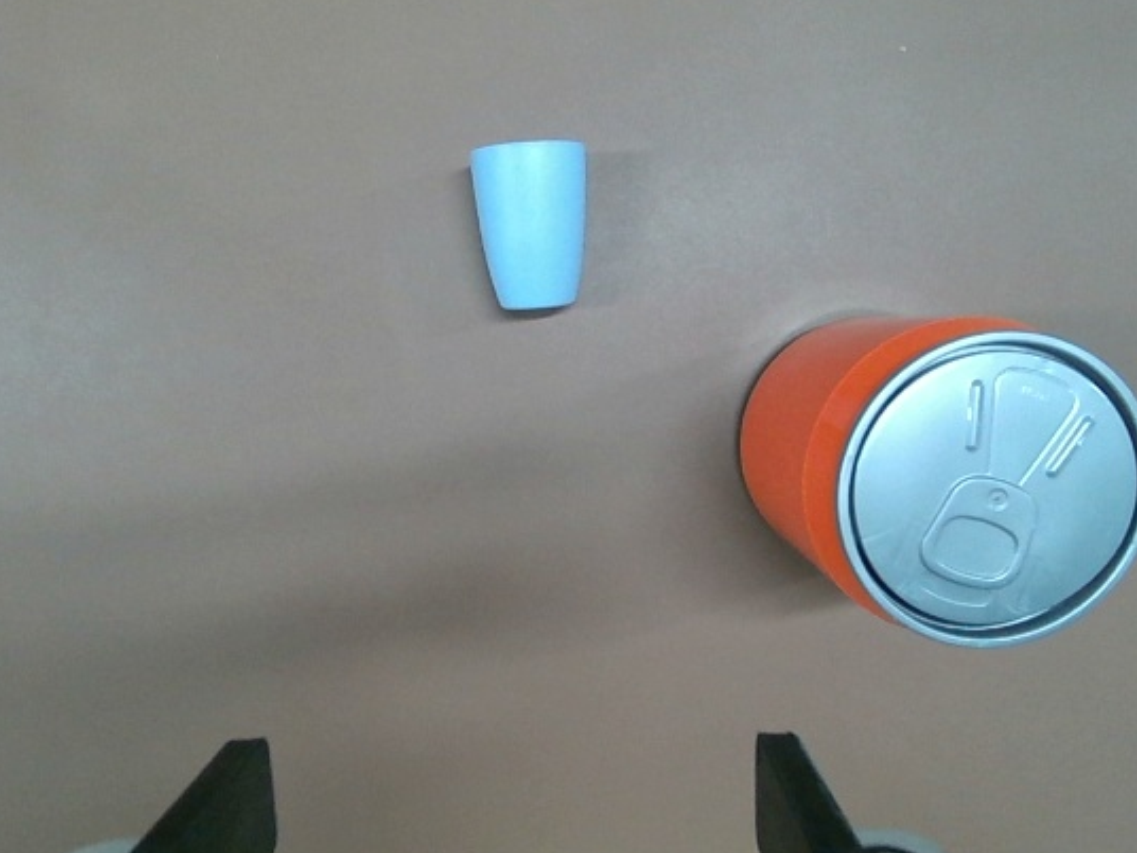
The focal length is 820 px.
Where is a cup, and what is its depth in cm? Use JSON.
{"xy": [529, 181], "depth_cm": 53.1}
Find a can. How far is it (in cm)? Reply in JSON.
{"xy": [957, 465], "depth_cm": 42.3}
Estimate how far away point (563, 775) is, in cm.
67.5
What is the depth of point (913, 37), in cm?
57.9
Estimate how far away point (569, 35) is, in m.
0.581
